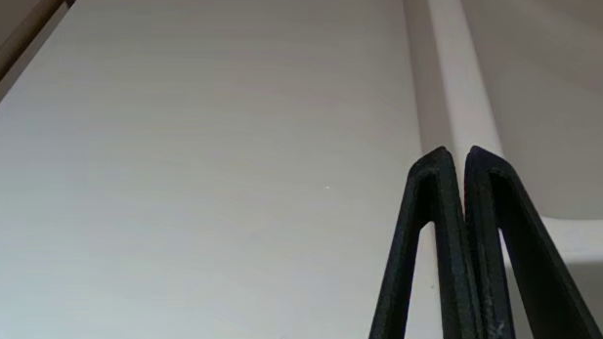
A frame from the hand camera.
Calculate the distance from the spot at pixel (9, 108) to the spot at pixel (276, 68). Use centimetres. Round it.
14 cm or so.
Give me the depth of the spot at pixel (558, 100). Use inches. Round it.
Close to 15 in.
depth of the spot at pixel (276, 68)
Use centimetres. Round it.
About 37 cm.
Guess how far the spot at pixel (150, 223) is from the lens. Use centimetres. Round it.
About 29 cm.
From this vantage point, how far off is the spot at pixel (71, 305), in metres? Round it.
It's 0.26 m away.
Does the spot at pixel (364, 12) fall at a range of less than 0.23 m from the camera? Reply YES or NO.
NO
